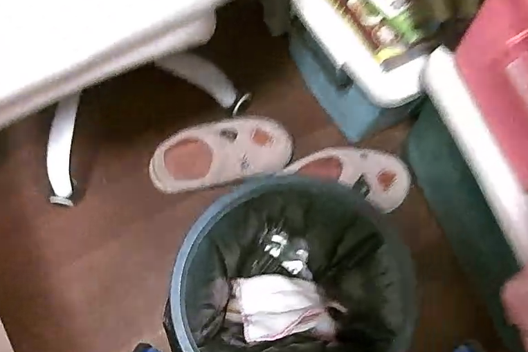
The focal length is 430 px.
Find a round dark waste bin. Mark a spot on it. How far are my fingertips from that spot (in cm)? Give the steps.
Where the fingertips would meet: at (306, 347), depth ≈ 13.1 cm
Round dark waste bin: at (292, 226), depth ≈ 57.8 cm
Forward = object depth - fingertip depth = 57.8 - 13.1 = 44.7 cm
Right of the fingertips ≈ -2.0 cm
Down from the fingertips ≈ -4.8 cm
Straight-line distance = sqrt(forward^2 + right^2 + down^2) = sqrt(44.7^2 + (-2.0)^2 + (-4.8)^2) = 45.0 cm
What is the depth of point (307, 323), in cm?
58.3
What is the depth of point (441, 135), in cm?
61.7
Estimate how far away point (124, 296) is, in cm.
71.7
